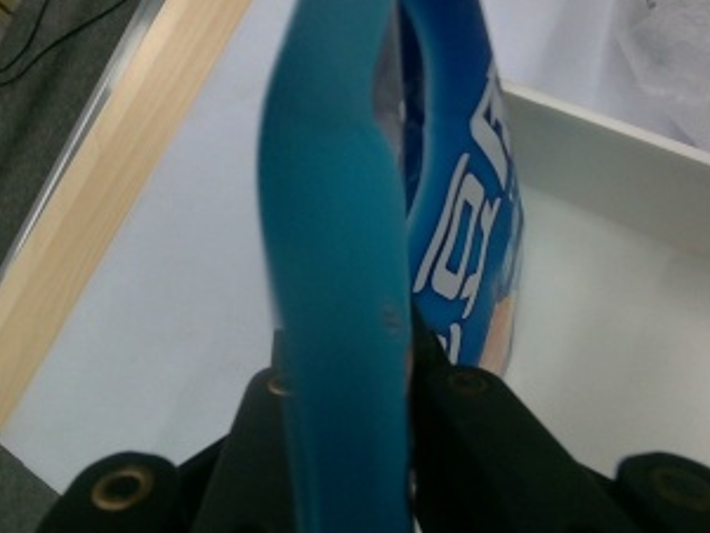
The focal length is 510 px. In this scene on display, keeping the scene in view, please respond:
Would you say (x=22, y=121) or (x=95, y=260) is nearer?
(x=95, y=260)

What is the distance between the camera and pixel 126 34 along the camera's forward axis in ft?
3.792

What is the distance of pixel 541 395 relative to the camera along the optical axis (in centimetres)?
27.3

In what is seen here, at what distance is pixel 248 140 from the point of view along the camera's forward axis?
322 millimetres

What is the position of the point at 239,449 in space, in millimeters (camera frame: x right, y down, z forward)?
(-15, 23, 63)

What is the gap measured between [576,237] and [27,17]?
57.22 inches

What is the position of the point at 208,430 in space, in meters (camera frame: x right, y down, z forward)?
(-0.086, 0.097, 0.293)

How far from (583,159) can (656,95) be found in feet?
0.169

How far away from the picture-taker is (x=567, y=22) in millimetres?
307

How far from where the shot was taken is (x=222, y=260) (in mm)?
310

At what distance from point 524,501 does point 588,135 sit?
0.653ft

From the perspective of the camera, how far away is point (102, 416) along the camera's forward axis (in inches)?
11.92

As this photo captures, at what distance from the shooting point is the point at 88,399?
30.6 cm

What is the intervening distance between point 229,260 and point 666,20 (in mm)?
251

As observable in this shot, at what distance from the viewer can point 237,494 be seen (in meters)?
0.055

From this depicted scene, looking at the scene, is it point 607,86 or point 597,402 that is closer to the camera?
point 597,402

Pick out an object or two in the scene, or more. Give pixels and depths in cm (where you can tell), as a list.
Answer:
- pouch (336, 222)
- tray wall (626, 163): 22.8 cm

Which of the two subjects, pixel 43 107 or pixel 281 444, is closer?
pixel 281 444
